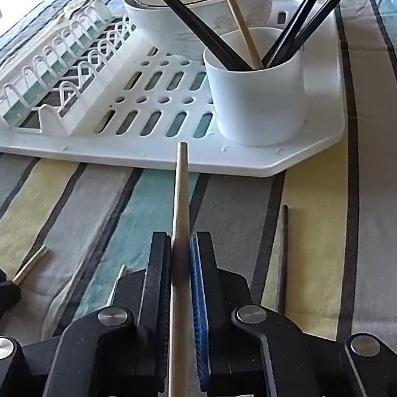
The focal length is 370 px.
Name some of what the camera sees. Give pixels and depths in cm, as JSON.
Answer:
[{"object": "white cylindrical utensil cup", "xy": [259, 97], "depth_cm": 22.1}]

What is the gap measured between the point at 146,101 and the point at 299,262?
19.8cm

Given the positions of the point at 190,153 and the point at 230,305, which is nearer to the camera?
the point at 230,305

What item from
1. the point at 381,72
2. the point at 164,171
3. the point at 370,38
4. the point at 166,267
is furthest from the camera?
the point at 370,38

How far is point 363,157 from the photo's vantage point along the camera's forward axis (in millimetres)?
244

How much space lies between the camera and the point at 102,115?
0.32 metres

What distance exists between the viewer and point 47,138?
11.97 inches

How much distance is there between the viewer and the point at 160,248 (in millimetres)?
109

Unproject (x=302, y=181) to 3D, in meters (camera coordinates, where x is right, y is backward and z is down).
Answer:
(0.070, -0.241, -0.010)

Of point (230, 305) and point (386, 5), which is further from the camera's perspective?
point (386, 5)

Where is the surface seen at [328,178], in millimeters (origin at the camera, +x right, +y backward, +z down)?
(88, -238, -12)

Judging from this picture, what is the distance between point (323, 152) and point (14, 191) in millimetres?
247

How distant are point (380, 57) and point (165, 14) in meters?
0.22

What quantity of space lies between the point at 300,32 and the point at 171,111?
0.13m

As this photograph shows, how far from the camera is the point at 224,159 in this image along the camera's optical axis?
0.25 meters

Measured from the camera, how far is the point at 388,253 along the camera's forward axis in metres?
0.20

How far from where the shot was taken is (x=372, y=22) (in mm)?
359

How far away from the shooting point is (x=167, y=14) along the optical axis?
27.7cm
